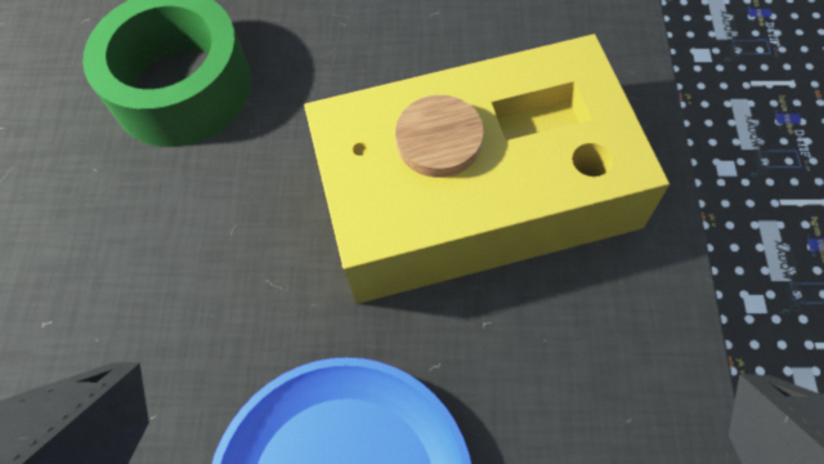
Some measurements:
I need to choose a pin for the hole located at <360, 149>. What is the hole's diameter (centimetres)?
around 1.0 cm

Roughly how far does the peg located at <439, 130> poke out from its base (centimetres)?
around 1.1 cm

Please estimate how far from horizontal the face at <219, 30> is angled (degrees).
around 0°

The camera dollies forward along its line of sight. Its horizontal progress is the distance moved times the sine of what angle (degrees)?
around 26°

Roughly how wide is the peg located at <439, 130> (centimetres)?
around 5.4 cm

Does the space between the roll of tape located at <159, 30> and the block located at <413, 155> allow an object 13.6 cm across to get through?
nope

